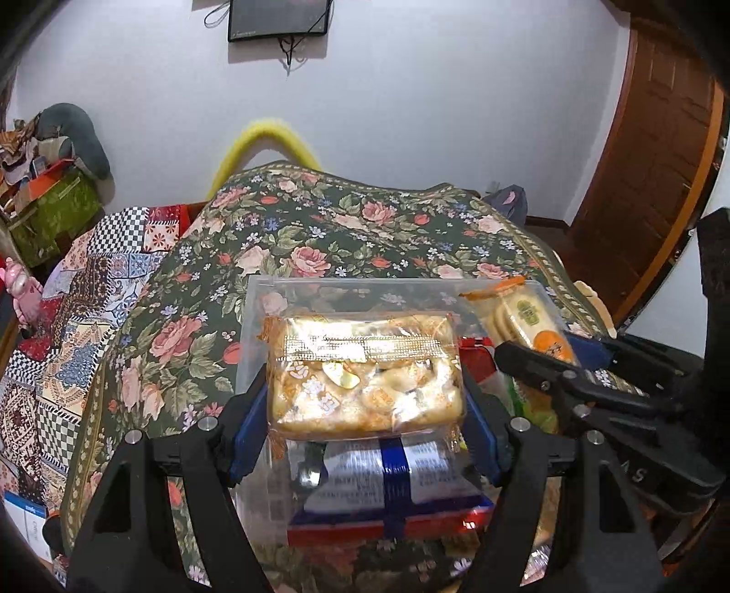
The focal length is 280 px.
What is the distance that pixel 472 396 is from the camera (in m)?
0.088

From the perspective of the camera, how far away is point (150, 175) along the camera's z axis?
0.983 m

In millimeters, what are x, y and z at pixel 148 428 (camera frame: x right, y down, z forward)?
(-179, 109, 158)

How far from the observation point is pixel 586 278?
1.586 metres

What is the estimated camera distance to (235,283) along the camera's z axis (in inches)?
10.93

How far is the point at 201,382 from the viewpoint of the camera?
0.195 metres

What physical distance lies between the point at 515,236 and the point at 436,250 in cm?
16.6

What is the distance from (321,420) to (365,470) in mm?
37

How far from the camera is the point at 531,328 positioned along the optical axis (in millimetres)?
134

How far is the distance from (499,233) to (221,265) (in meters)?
0.451

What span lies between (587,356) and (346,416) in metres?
0.140

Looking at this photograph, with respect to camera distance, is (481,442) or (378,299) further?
(378,299)

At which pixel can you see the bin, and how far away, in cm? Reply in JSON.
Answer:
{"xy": [256, 319], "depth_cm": 16.0}

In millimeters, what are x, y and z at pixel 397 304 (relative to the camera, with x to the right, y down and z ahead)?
(24, 8, 213)

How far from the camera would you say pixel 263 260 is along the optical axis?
308mm

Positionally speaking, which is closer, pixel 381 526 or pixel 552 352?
pixel 381 526

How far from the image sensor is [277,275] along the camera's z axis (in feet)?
0.986

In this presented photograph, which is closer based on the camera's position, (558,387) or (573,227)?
(558,387)
